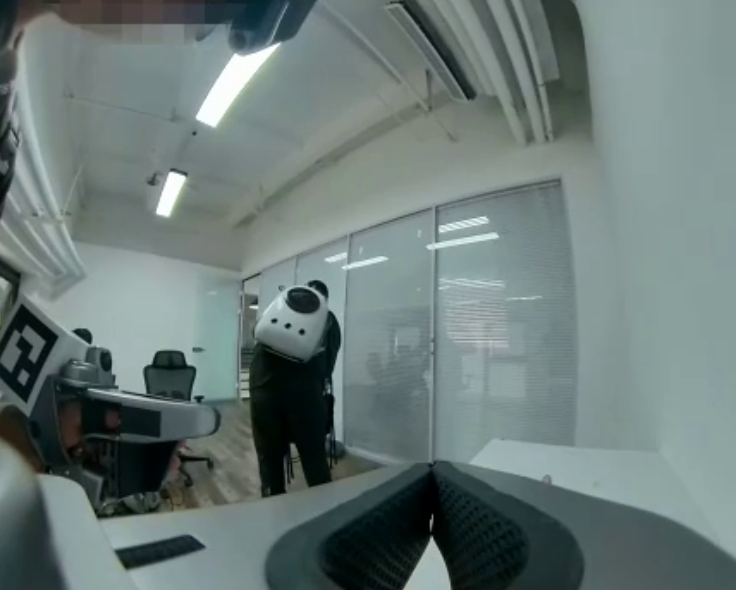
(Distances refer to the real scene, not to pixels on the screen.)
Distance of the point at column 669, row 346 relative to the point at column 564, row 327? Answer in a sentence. Taking depth into account, the point at column 564, row 327 and the point at column 669, row 346 are 3.2 feet apart.
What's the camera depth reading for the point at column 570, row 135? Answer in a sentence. The camera sees the point at column 570, row 135 at a depth of 4.9 feet.
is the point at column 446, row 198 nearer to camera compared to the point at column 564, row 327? no
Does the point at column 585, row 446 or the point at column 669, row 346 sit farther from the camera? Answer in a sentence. For the point at column 585, row 446 versus the point at column 669, row 346, the deeper object is the point at column 585, row 446.
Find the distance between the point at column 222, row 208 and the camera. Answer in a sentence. The scene depth at the point at column 222, row 208 is 15.2 feet.
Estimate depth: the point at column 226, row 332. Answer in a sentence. Seen from the camera, the point at column 226, row 332 lies at a depth of 15.9 feet.
